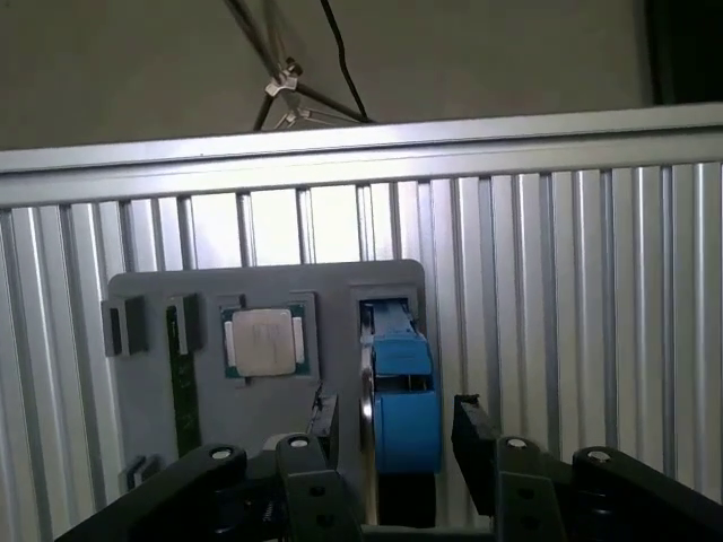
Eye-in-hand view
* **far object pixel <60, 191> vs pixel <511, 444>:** Pixel <60, 191>.
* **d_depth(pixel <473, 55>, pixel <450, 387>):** 29.1in.
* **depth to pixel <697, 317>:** 11.6in.
